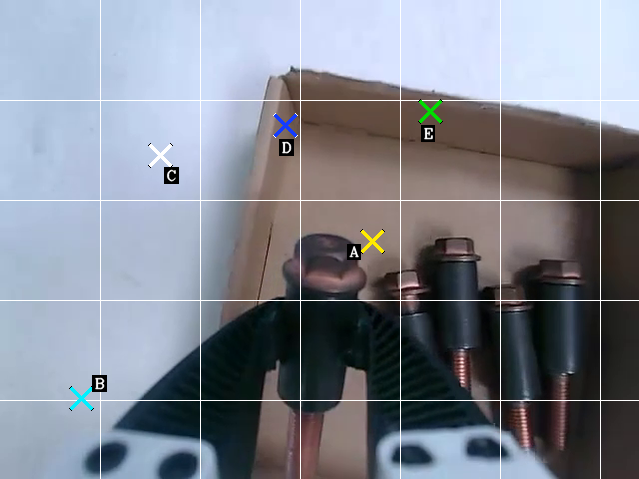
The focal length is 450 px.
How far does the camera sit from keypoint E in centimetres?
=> 18.0
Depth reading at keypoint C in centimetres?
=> 21.4
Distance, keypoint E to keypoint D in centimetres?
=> 6.1
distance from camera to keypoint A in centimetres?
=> 20.6
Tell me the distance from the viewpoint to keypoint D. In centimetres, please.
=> 19.6
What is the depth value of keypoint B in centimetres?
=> 20.0
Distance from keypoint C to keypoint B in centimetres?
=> 11.5
